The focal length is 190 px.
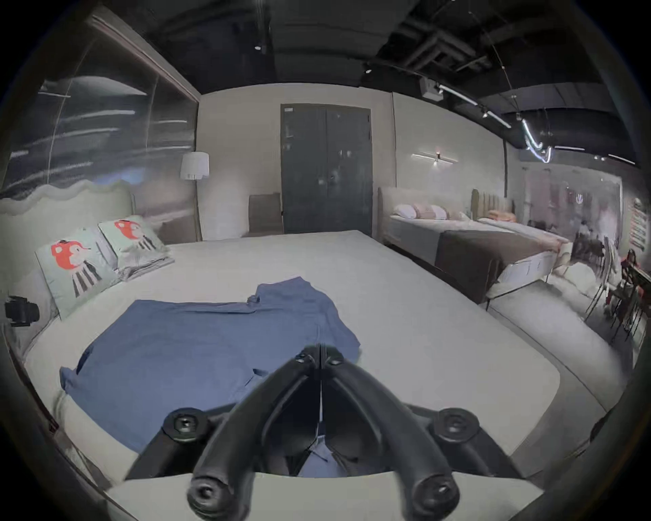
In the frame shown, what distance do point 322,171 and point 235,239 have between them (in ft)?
6.498

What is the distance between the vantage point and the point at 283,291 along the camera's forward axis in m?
0.548

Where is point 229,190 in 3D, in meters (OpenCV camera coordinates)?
(-1.450, -1.076, 2.568)

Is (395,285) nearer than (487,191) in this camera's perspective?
Yes

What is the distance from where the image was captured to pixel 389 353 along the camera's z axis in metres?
0.320

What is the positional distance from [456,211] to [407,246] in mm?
1439

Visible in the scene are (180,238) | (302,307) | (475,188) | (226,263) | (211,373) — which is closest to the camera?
(211,373)

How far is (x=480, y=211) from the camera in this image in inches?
126.81

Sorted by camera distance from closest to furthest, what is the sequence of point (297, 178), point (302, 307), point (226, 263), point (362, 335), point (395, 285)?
point (362, 335) < point (302, 307) < point (395, 285) < point (226, 263) < point (297, 178)

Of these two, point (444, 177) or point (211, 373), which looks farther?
point (444, 177)

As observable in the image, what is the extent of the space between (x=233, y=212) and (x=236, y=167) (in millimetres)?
697

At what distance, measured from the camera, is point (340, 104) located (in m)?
2.419

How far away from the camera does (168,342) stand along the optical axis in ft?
1.006

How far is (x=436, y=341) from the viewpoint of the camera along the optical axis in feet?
1.107

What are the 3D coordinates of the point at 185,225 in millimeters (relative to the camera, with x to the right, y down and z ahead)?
(-1923, -498, 2183)

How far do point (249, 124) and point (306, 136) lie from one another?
907 millimetres

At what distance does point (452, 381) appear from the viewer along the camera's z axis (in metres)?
0.239

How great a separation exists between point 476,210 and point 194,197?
17.316ft

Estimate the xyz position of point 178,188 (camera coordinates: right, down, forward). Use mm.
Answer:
(-1943, -971, 1948)

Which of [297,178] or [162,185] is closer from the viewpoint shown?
[162,185]

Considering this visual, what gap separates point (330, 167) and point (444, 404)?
304.5cm

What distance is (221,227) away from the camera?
2696mm

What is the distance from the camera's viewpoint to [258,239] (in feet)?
4.206
